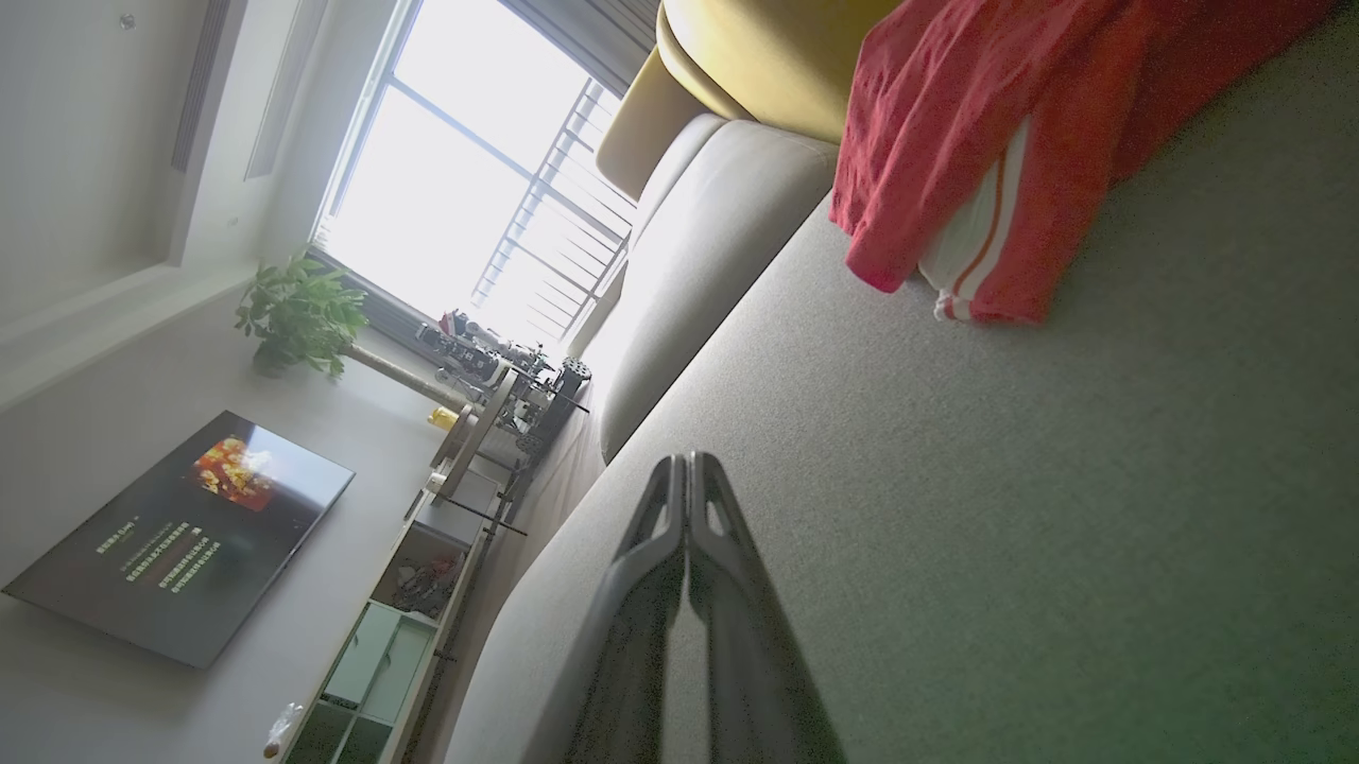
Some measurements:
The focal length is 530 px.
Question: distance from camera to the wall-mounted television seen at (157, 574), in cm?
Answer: 207.9 centimeters.

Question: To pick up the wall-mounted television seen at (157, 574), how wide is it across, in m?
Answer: 0.747 meters.

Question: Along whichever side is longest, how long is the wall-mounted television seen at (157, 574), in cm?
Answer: 108.6 centimeters.

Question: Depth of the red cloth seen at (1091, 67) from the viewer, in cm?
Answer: 17.7 centimeters.

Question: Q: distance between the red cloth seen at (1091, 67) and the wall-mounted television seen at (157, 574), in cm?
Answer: 309.9 centimeters.

